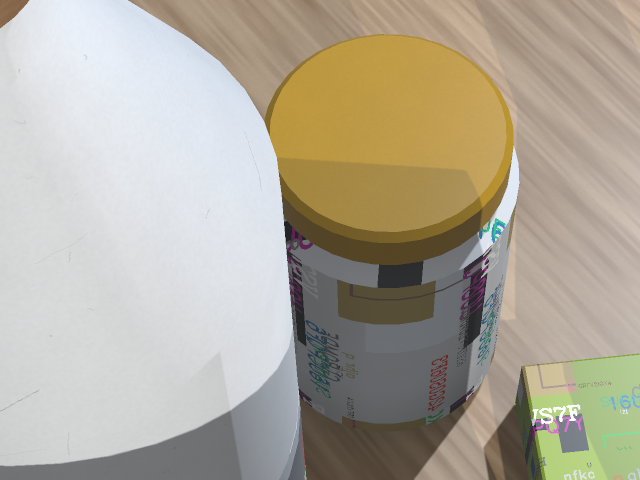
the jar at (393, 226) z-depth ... 16.2 inches
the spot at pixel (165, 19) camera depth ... 23.3 inches
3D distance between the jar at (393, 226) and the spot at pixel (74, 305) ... 6.9 inches
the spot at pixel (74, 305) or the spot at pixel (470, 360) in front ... The spot at pixel (74, 305)
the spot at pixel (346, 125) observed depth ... 16.8 inches
